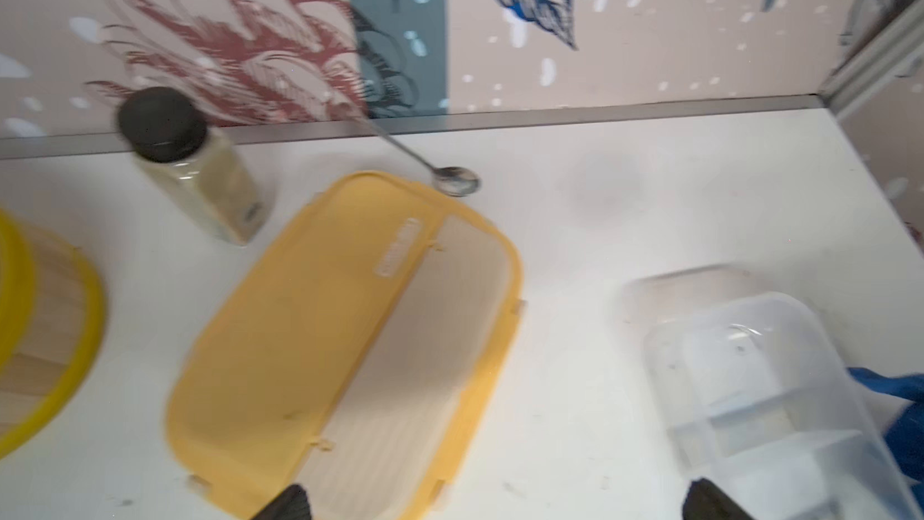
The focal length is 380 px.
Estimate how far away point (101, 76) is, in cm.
31.0
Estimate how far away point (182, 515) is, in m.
0.236
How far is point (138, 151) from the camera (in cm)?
21.5
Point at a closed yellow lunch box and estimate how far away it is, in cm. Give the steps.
Position in the image: (344, 357)
Edges: (225, 302), (481, 421)
Apparent size = √((481 − 225)² + (421 − 302)²) = 282 px
Actual size ≈ 15.8 cm
Depth = focal length × actual size / apparent size = 380 × 15.8 / 282 = 21.3 cm
